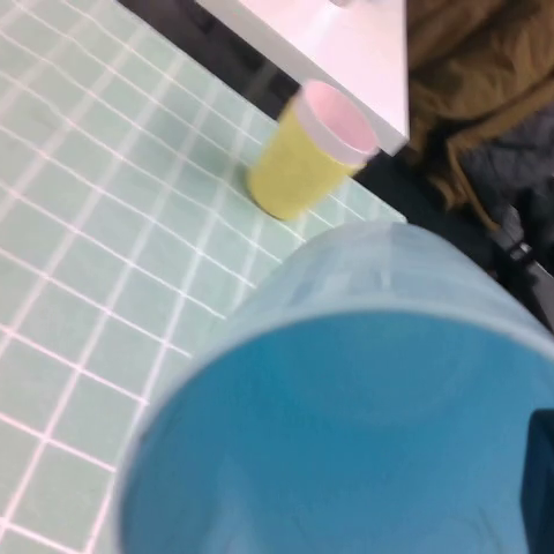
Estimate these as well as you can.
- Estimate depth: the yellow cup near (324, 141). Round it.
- 54 cm
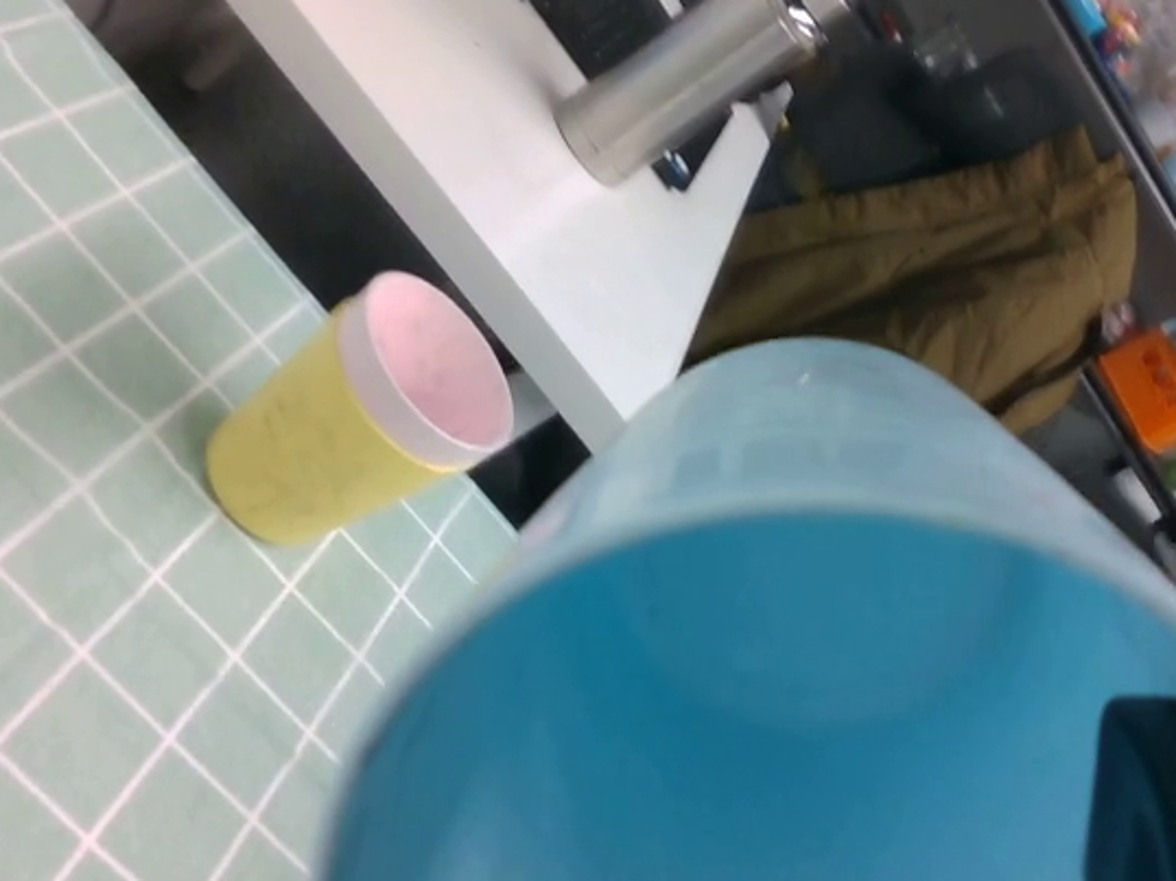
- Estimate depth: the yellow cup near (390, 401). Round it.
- 46 cm
